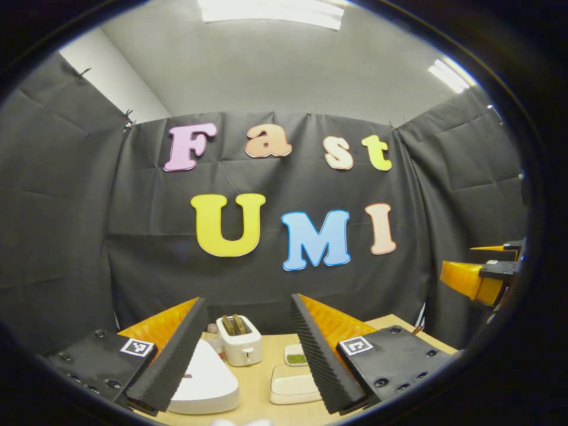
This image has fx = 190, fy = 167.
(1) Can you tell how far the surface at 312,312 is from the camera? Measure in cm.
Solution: about 11.7 cm
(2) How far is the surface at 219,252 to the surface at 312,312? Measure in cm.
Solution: about 80.2 cm
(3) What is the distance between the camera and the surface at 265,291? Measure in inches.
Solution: about 33.8 in
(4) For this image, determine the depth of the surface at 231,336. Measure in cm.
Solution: about 51.8 cm
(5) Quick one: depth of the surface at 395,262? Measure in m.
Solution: about 0.965 m
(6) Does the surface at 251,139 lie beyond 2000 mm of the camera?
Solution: no
